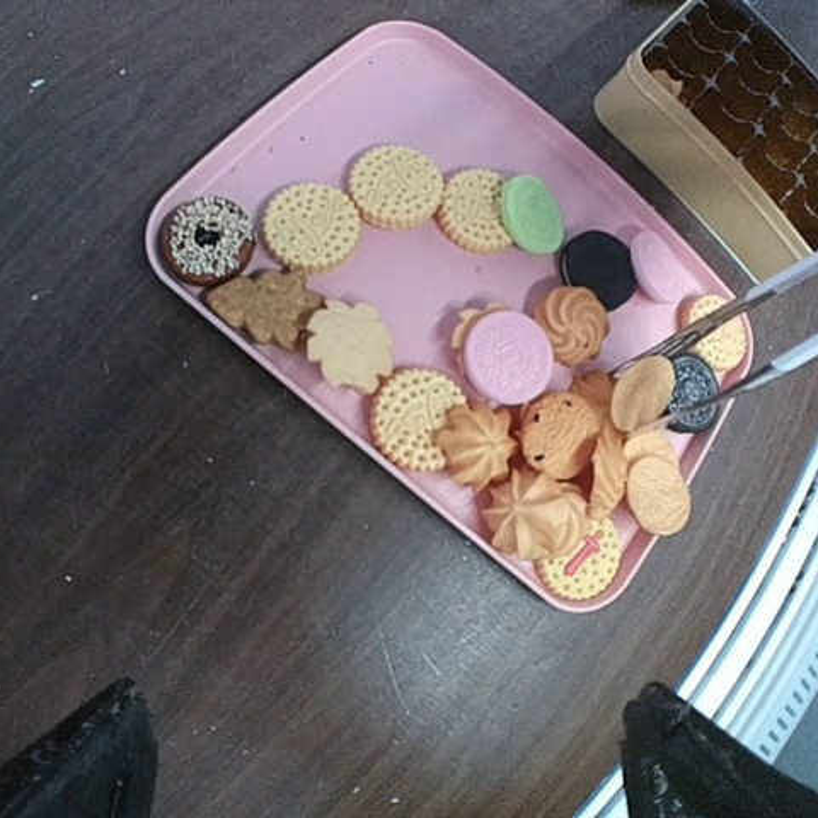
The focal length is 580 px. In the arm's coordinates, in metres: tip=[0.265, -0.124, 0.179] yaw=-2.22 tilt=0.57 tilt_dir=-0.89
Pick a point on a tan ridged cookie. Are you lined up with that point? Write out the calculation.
Tan ridged cookie: pixel (396, 186)
Where the gripper would land: (332, 586)
Gap right in the picture ≈ 0.027 m
Gap up in the picture ≈ 0.195 m
Picture right, in the arm's axes = (cos(yaw), sin(yaw)) = (cos(-2.22), sin(-2.22)) = (-0.605, -0.797)
Picture up, in the arm's axes = (-sin(yaw), cos(yaw)) = (0.797, -0.605)
Move = gap right * picture right + gap up * picture up = 0.027 * (-0.605, -0.797) + 0.195 * (0.797, -0.605) = (0.139, -0.139) m
Goal = tip + move = (0.265, -0.124) + (0.139, -0.139) = (0.404, -0.263) m
Length of the move = sqrt(0.139^2 + (-0.139)^2) = 0.197 m
Lined up (within 0.02 m)? 0.197 >= 0.02, so no
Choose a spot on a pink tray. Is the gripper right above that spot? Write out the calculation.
Pink tray: pixel (399, 84)
Where the gripper would land: (332, 586)
Gap right in the picture ≈ 0.031 m
Gap up in the picture ≈ 0.275 m
Picture right, in the arm's axes = (cos(yaw), sin(yaw)) = (cos(-2.22), sin(-2.22)) = (-0.605, -0.797)
Picture up, in the arm's axes = (-sin(yaw), cos(yaw)) = (0.797, -0.605)
Move = gap right * picture right + gap up * picture up = 0.031 * (-0.605, -0.797) + 0.275 * (0.797, -0.605) = (0.200, -0.191) m
Goal = tip + move = (0.265, -0.124) + (0.200, -0.191) = (0.465, -0.315) m
Length of the move = sqrt(0.200^2 + (-0.191)^2) = 0.277 m
Lined up (within 0.02 m)? 0.277 >= 0.02, so no
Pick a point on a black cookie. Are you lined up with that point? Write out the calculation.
Black cookie: pixel (597, 263)
Where the gripper would land: (332, 586)
Gap right in the picture ≈ 0.138 m
Gap up in the picture ≈ 0.166 m
Picture right, in the arm's axes = (cos(yaw), sin(yaw)) = (cos(-2.22), sin(-2.22)) = (-0.605, -0.797)
Picture up, in the arm's axes = (-sin(yaw), cos(yaw)) = (0.797, -0.605)
Move = gap right * picture right + gap up * picture up = 0.138 * (-0.605, -0.797) + 0.166 * (0.797, -0.605) = (0.049, -0.210) m
Goal = tip + move = (0.265, -0.124) + (0.049, -0.210) = (0.314, -0.334) m
Length of the move = sqrt(0.049^2 + (-0.210)^2) = 0.216 m
Lined up (within 0.02 m)? 0.216 >= 0.02, so no
